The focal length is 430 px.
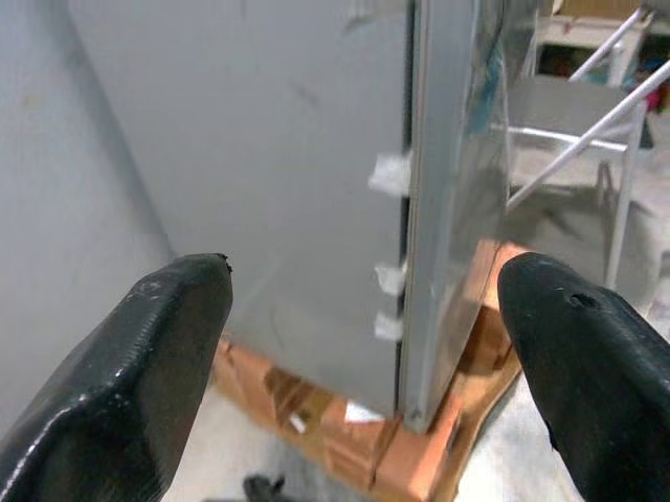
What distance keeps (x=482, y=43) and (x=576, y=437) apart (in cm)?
26.8

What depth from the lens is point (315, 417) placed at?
0.827 m

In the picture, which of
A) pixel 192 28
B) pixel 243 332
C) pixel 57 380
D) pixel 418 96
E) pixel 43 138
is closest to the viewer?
pixel 57 380

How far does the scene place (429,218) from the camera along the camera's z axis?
36.6cm

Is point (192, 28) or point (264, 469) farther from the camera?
point (264, 469)

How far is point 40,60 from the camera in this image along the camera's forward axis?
0.493 m

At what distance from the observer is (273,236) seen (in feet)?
1.640

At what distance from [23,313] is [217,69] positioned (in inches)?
17.47

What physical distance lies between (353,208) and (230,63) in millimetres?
168

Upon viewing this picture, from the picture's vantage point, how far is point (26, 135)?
19.96 inches

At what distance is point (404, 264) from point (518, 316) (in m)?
0.328

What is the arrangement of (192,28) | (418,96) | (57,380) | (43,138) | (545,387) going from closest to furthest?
1. (57,380)
2. (545,387)
3. (418,96)
4. (192,28)
5. (43,138)

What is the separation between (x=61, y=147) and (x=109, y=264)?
0.188 meters

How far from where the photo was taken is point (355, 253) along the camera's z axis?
441mm

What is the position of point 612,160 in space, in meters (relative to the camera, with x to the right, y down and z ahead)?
(0.577, -0.189, 0.891)

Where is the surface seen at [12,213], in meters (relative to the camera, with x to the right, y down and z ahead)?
(-0.402, -0.045, 0.522)

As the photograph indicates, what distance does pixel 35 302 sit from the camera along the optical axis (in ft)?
1.906

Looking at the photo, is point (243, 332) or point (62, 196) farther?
point (243, 332)

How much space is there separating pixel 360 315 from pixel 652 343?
446mm

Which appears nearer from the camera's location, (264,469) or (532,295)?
(532,295)

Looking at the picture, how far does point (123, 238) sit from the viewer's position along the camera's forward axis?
0.658 metres

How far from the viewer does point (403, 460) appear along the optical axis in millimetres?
736

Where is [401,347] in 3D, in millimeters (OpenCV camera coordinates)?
(76, 117, 515)
